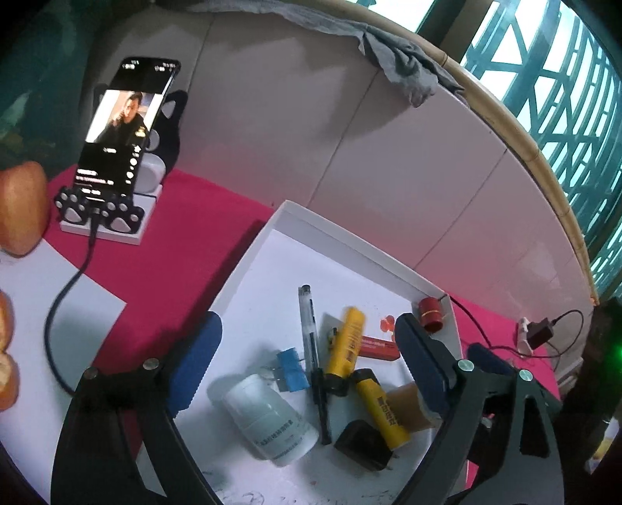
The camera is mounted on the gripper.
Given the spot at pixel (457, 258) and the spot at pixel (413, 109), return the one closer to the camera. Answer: Comparing the spot at pixel (457, 258) and the spot at pixel (413, 109), the smaller distance from the camera belongs to the spot at pixel (413, 109).
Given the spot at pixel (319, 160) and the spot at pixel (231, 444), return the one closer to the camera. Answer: Comparing the spot at pixel (319, 160) and the spot at pixel (231, 444), the smaller distance from the camera belongs to the spot at pixel (231, 444).
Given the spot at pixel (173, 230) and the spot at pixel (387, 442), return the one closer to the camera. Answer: Comparing the spot at pixel (173, 230) and the spot at pixel (387, 442), the smaller distance from the camera belongs to the spot at pixel (387, 442).
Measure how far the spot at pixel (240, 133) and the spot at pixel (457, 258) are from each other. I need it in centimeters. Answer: A string stretched from the spot at pixel (240, 133) to the spot at pixel (457, 258) would measure 36.2 cm.
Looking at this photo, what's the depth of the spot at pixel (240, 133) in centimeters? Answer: In camera coordinates, the spot at pixel (240, 133) has a depth of 24.6 cm.
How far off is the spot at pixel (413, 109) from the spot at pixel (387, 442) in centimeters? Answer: The spot at pixel (413, 109) lies at a distance from the spot at pixel (387, 442) of about 31.4 cm.
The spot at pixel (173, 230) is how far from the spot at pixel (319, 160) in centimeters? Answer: The direct distance between the spot at pixel (319, 160) and the spot at pixel (173, 230) works out to 17.8 cm.
